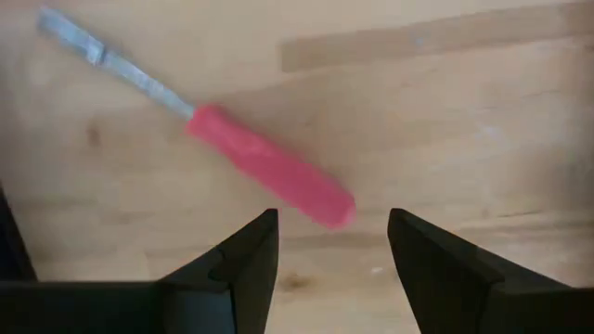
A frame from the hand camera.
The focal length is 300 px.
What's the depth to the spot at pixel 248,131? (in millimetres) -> 150 mm
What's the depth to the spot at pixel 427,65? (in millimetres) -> 143 mm
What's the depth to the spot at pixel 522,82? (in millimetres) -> 144 mm
